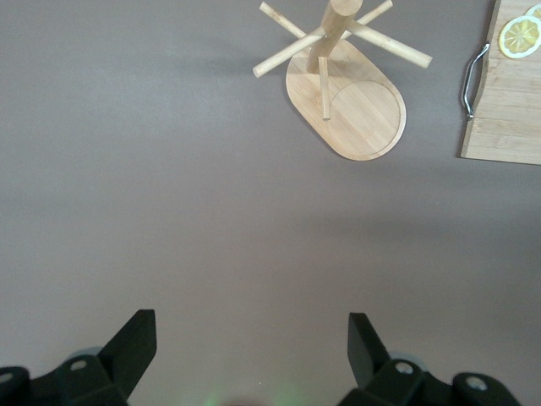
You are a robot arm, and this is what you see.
Would the hand remain short of the post at column 335, row 24 following a 300 mm forward move along its axis?
=> No.
does the gripper need to shift right to line up with the thin wooden dowel at column 380, row 40
=> Yes.
What's the remaining forward stroke to the thin wooden dowel at column 380, row 40 in millimetres? Just the number.
=> 129
Please report the left/right offset of the post at column 335, row 24 from the gripper. Answer in millimetres.
=> right by 62
What is the up/down distance the TCP must travel in the tool frame to align with the thin wooden dowel at column 380, row 40 in millimetres?
=> up by 193
